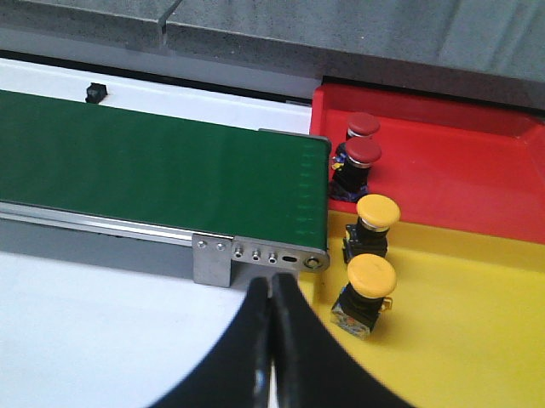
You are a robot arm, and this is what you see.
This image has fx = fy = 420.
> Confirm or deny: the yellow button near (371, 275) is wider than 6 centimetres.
No.
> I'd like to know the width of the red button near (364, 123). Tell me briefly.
Around 3.5 centimetres across.
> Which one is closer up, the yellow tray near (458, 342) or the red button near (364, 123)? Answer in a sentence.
The yellow tray is closer.
